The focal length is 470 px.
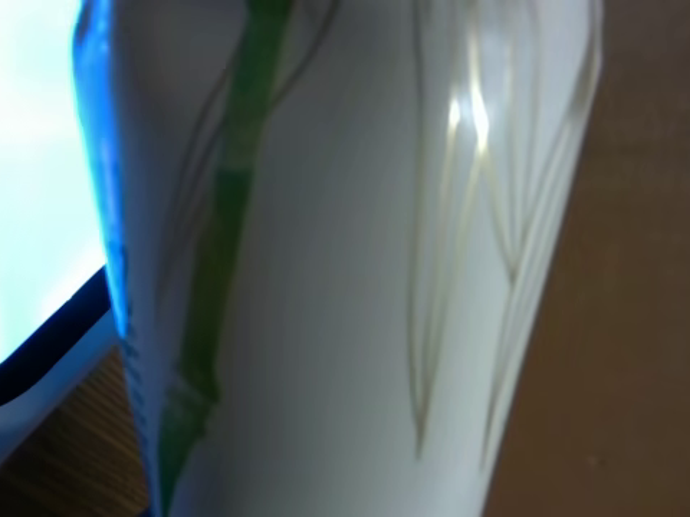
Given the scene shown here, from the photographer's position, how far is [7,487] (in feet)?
0.42

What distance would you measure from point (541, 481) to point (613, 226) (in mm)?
213

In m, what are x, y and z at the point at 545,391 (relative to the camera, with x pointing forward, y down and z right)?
(0.240, 0.067, 0.100)

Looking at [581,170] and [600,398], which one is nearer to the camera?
[581,170]

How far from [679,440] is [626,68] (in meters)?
0.19

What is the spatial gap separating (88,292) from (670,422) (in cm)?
25.1

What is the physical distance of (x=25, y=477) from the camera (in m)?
0.13

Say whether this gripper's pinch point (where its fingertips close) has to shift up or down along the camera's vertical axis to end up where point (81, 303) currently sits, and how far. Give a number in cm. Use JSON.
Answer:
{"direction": "up", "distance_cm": 2.6}

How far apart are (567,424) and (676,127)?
0.17 metres

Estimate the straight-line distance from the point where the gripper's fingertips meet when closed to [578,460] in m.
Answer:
0.24

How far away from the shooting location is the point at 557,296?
196 millimetres

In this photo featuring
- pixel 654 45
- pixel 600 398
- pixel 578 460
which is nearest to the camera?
pixel 654 45

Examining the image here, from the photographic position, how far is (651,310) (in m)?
0.18

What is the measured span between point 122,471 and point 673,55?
0.21 meters

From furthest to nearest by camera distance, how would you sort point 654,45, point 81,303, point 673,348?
point 673,348, point 654,45, point 81,303

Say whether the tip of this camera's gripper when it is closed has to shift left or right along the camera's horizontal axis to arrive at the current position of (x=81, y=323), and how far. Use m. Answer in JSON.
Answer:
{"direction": "left", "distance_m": 0.041}

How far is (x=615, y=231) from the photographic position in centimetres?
16.6

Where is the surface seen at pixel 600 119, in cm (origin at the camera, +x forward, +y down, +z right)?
(14.3, -4.1, 7.5)

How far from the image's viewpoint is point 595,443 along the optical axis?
0.26m

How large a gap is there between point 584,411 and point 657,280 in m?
0.10

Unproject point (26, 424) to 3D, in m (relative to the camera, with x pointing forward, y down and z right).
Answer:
(0.076, 0.029, -0.055)

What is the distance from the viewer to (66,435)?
0.469 ft

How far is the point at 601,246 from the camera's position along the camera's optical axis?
17.2cm

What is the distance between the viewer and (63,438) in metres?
0.14

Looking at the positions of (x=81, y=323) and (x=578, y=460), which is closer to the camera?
(x=81, y=323)

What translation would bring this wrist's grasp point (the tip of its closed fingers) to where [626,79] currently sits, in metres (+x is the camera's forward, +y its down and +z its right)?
(0.038, -0.084, 0.084)

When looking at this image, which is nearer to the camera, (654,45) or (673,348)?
(654,45)
